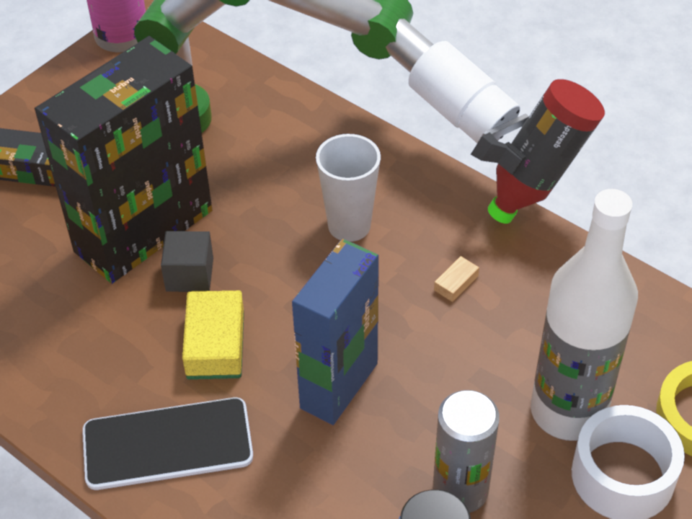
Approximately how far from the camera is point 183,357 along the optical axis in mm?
1274

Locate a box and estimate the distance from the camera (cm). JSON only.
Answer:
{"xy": [127, 156], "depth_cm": 128.3}

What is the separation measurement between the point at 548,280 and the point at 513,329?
78mm

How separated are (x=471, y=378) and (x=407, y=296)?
12.2 centimetres

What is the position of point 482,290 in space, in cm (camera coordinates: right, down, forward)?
(14.6, 3.3, 137.0)

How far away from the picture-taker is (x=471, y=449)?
110.8 centimetres

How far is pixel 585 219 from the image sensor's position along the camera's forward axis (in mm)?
2620

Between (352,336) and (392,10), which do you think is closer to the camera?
(352,336)

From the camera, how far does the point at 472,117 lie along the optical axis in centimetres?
137.2

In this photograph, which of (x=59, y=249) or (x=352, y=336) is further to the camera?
(x=59, y=249)

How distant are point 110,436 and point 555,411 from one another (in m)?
0.43

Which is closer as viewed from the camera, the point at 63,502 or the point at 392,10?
the point at 392,10

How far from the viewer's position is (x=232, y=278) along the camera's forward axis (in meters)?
1.38

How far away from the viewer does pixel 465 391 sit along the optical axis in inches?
44.40

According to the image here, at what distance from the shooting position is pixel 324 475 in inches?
48.32

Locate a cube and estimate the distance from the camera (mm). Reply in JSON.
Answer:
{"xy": [187, 261], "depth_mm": 1339}

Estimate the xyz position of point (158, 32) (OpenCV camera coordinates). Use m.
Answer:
(-0.205, -0.248, 1.399)

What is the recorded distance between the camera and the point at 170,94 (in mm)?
1280

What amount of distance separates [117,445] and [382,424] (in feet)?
0.85
